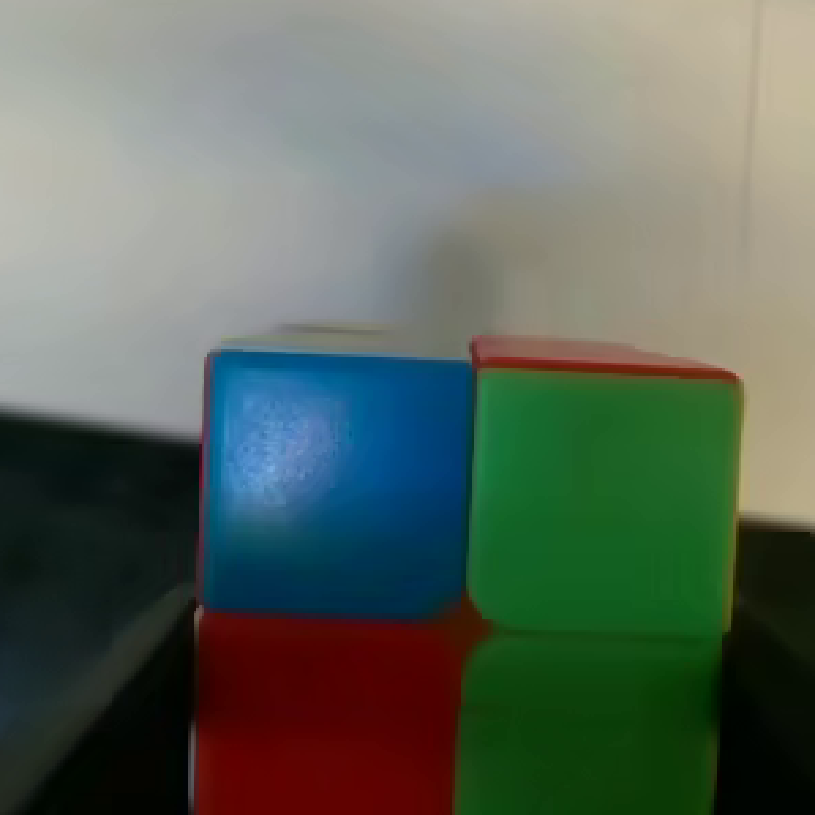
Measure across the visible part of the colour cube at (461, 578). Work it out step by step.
Physical span ≈ 4.7 cm
Edges: (199, 570), (728, 588)
Span in pixels = √((728 - 199)² + (588 - 570)²) = 529 px
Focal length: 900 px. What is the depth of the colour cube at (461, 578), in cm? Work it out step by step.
Distance = focal length × physical span / span in pixels = 900 × 4.7 / 529 = 8.0 cm
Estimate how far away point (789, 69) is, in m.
0.227
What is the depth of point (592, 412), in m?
0.079
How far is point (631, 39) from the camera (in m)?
0.218
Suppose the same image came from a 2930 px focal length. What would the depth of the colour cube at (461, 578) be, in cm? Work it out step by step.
Distance = focal length × physical span / span in pixels = 2930 × 4.7 / 529 = 26.0 cm
